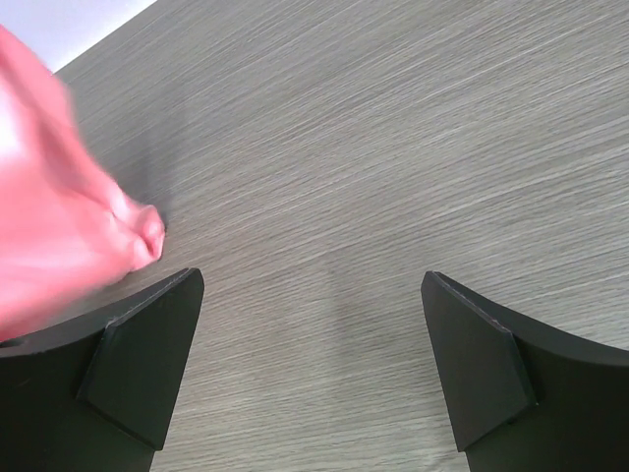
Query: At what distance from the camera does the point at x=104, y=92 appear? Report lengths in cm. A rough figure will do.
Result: 48 cm
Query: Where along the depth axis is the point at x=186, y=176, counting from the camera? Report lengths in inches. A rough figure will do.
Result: 14 in
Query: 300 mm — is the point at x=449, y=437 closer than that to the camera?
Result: yes
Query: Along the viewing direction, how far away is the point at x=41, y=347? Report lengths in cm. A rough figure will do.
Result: 7 cm
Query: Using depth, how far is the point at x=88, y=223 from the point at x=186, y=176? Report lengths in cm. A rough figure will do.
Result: 10 cm
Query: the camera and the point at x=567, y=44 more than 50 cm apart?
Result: no
